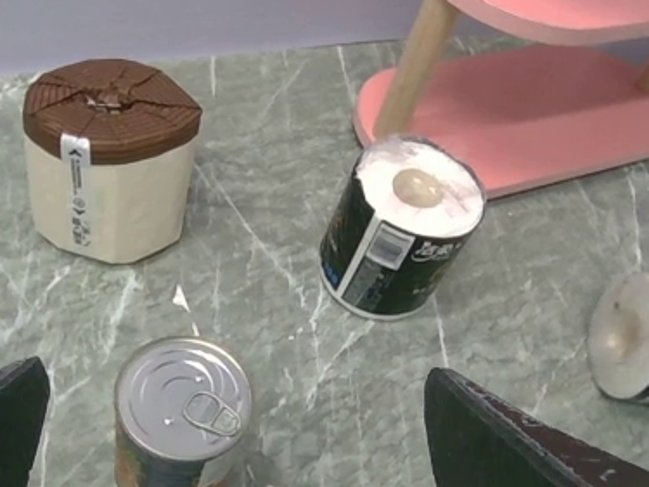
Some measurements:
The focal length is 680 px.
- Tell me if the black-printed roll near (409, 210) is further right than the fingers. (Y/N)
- Y
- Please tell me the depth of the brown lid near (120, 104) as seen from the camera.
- About 47.0 cm
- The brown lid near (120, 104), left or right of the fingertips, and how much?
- Left by 9.5 cm
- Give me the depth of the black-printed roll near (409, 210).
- About 47.4 cm
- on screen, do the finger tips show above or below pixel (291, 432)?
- Above
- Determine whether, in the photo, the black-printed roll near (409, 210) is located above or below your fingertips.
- Above
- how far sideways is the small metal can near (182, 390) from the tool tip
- Left by 3.6 cm
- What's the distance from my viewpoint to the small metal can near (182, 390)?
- About 36.3 cm
